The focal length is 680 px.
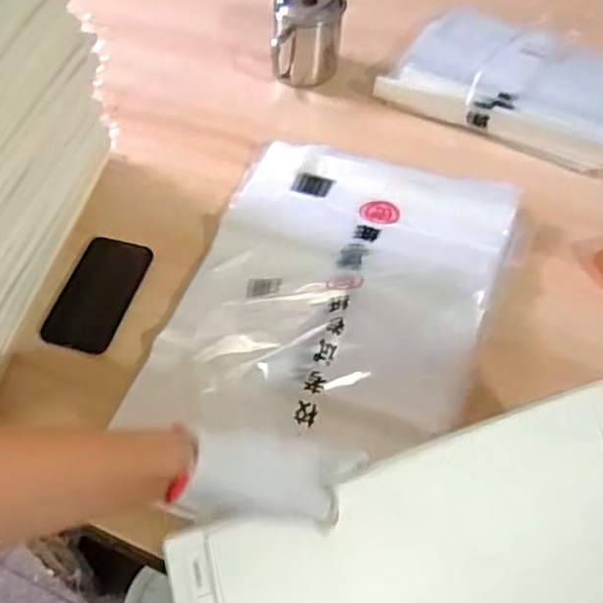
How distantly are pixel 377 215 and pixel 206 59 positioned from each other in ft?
1.30

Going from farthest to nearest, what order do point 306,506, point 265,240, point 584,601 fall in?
point 265,240 → point 584,601 → point 306,506

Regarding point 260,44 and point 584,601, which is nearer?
point 584,601

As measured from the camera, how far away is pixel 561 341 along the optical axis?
2.394ft

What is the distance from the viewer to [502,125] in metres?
0.89

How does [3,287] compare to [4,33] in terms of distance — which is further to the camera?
[3,287]

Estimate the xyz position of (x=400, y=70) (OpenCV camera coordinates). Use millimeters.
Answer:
(114, -276, 922)

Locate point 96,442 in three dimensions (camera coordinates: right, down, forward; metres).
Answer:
(-0.128, 0.087, 0.405)

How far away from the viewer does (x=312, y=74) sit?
3.139 ft

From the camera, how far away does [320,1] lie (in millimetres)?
918

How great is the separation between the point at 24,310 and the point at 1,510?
0.32m

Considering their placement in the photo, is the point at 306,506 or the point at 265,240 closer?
the point at 306,506

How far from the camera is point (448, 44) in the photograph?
98.1 centimetres

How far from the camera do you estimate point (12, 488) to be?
385mm

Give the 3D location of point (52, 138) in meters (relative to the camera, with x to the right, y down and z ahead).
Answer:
(-0.239, -0.154, 0.653)

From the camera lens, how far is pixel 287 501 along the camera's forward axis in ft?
1.36

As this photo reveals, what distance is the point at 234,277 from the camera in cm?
74.6

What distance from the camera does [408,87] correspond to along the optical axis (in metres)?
0.92

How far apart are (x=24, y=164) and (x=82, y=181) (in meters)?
0.14

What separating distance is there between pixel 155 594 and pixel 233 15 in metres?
0.92

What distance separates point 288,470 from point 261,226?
416mm

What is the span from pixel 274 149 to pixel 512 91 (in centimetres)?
29.0

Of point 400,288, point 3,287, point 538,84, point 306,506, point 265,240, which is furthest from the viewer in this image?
point 538,84
